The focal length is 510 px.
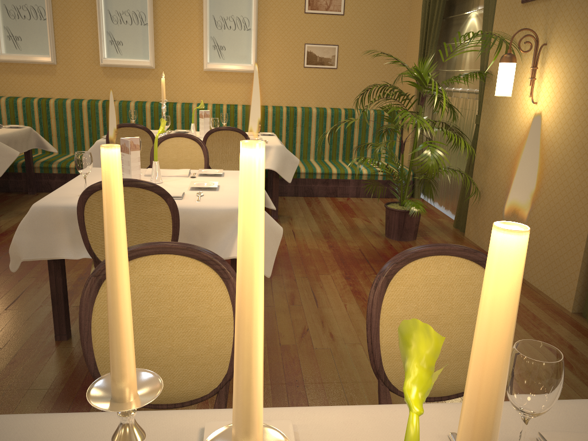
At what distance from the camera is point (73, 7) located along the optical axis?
20.0ft

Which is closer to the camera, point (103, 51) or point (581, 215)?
point (581, 215)

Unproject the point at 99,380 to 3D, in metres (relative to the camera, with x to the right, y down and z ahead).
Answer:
(-0.19, 0.16, 0.50)

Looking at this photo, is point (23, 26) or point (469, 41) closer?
point (469, 41)

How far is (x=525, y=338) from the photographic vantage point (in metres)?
2.93

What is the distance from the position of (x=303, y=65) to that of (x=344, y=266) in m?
3.52

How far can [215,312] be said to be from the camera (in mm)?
1367

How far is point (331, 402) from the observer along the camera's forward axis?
228 centimetres

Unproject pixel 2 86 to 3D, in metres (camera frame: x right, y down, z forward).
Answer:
(-3.60, -1.65, 6.27)

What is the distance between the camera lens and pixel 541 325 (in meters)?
3.10

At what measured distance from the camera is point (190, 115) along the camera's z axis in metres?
6.41

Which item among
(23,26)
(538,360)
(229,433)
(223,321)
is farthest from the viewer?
(23,26)

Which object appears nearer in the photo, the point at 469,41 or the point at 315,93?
the point at 469,41

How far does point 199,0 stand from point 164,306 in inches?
226

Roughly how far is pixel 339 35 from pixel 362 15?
373mm

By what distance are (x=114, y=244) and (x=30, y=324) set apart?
282cm

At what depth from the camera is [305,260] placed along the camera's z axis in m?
4.03

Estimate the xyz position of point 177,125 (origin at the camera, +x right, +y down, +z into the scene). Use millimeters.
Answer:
(-1467, -1199, 6425)

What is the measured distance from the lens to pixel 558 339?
2.94 meters

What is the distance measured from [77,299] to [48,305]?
0.17m

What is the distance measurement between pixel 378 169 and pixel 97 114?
354cm

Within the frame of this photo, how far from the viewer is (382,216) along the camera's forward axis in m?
5.46

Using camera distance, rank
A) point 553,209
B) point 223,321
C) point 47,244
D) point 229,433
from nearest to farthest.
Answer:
point 229,433, point 223,321, point 47,244, point 553,209
